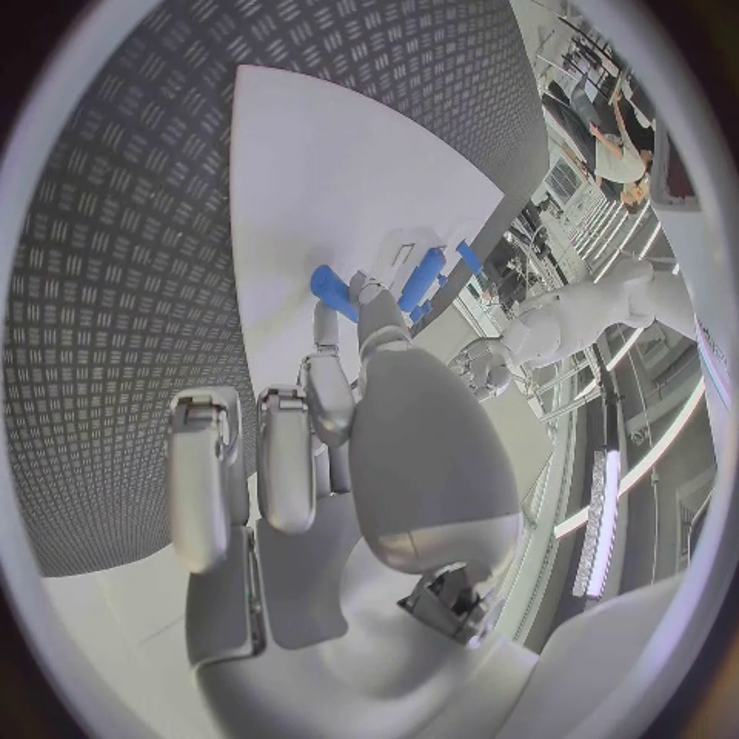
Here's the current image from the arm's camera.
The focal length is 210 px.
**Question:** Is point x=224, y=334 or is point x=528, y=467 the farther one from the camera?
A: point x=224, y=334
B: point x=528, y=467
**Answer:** B

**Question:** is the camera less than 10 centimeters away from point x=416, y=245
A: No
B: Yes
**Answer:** A

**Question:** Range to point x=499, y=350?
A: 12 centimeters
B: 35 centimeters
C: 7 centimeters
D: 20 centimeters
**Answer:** B

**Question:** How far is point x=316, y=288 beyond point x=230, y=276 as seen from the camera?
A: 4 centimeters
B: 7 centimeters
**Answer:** A

